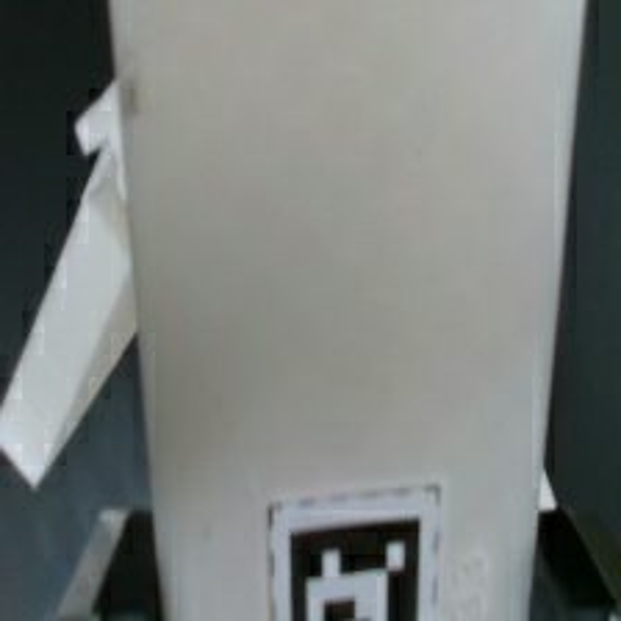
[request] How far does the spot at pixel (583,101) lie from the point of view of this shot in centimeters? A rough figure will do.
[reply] 22 cm
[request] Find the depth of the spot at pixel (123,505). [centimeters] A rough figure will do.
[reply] 26 cm
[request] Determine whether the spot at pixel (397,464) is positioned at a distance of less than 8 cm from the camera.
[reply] Yes
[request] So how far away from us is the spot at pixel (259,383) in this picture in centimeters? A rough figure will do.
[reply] 6 cm
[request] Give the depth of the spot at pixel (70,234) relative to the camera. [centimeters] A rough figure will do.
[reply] 23 cm
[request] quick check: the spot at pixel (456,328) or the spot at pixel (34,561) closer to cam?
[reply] The spot at pixel (456,328)
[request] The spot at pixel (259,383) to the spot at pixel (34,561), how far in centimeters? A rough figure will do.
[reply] 27 cm
